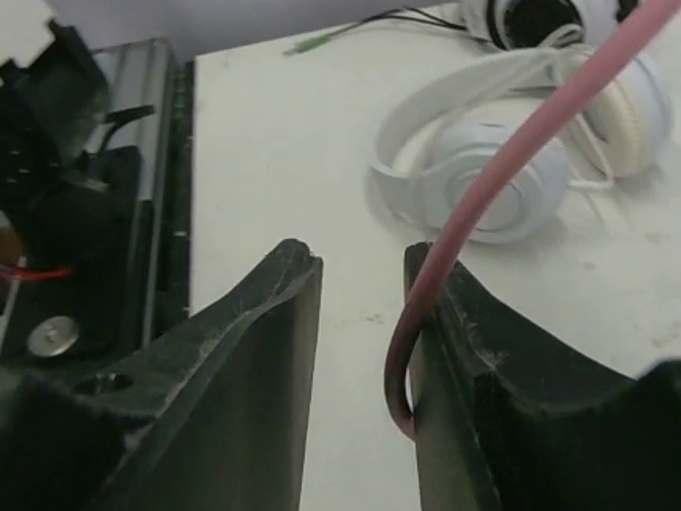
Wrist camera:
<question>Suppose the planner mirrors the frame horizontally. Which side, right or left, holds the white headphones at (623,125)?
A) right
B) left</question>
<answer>B) left</answer>
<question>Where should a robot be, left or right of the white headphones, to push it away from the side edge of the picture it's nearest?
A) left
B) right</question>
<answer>B) right</answer>
